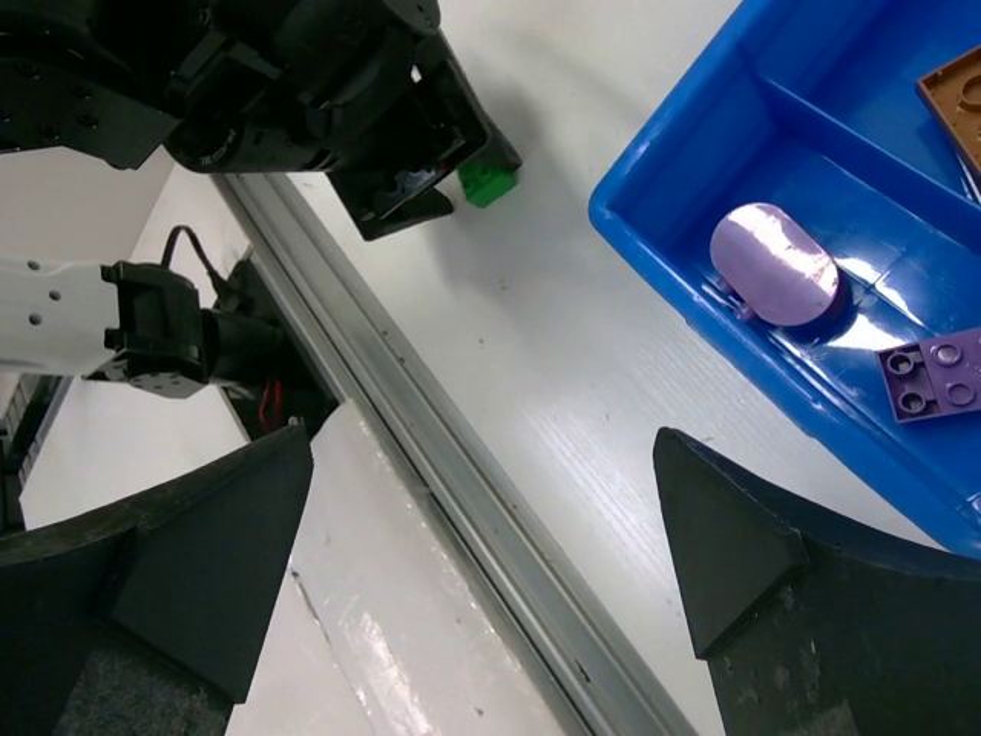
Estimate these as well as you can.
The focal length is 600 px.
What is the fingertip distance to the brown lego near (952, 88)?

Approximately 0.247 meters.

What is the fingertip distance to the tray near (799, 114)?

Approximately 0.216 meters.

